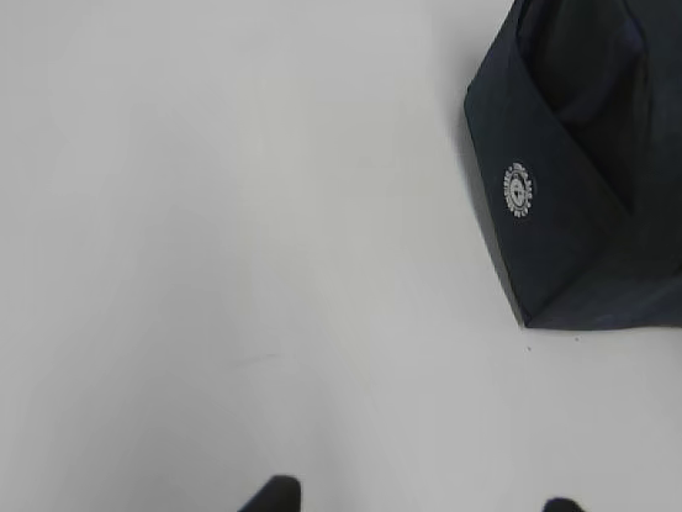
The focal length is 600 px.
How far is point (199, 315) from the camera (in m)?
0.355
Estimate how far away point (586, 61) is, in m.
0.285
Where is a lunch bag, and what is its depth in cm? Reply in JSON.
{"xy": [629, 142], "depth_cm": 25.7}
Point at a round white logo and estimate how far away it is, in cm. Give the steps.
Location: (522, 189)
Edge pixels: (517, 163), (517, 217)
Apparent span = 217 - 163 = 54 px
Physical span ≈ 3.1 cm
Depth = focal length × physical span / apparent span = 600 × 3.1 / 54 = 34.4 cm
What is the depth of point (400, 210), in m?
0.391
